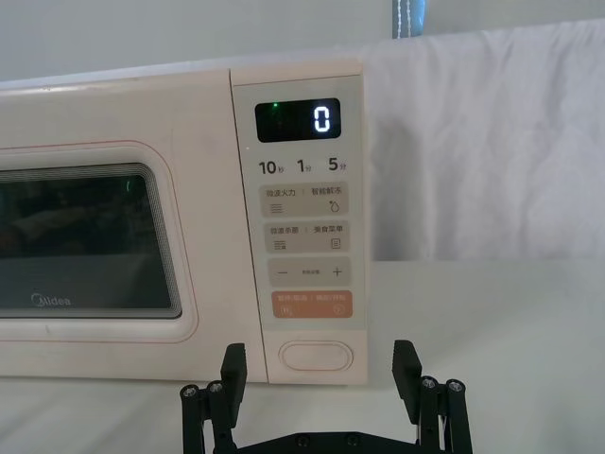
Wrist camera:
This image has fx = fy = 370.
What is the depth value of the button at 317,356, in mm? roughly 288mm
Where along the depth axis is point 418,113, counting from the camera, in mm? roughly 542mm
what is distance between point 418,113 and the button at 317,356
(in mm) roughly 402mm
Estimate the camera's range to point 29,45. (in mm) roughly 783mm
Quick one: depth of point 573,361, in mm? roughly 323mm
